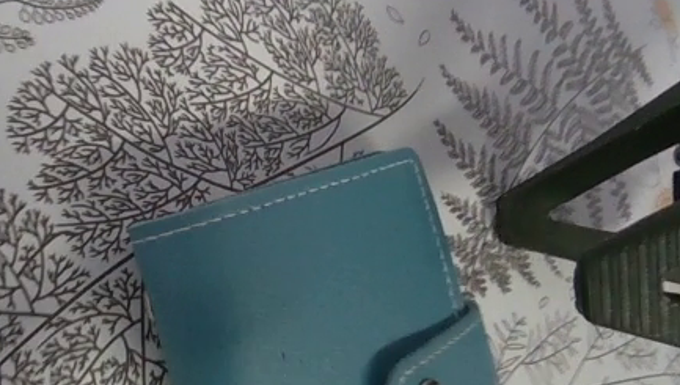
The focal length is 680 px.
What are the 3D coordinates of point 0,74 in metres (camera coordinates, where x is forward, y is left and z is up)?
(0.120, 0.063, 0.022)

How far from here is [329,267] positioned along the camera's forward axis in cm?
13.7

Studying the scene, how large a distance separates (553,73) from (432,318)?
12.7cm

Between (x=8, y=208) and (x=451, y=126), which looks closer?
(x=8, y=208)

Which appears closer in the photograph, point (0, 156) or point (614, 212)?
point (0, 156)

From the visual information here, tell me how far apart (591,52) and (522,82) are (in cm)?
4.9

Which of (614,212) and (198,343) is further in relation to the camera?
(614,212)

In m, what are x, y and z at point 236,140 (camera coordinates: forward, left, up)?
(0.153, 0.024, 0.012)

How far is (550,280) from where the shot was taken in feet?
0.732

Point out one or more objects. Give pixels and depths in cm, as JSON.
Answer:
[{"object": "card holder", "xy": [294, 326], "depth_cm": 12.9}]

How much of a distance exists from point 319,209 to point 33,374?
6.3 centimetres

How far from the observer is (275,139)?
16.1cm

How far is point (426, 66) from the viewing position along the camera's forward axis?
0.202 meters

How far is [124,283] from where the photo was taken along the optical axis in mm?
130

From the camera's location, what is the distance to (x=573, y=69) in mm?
254

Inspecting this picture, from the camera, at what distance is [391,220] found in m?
0.150

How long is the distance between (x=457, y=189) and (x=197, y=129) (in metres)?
0.085

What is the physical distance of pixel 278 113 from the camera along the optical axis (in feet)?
0.535
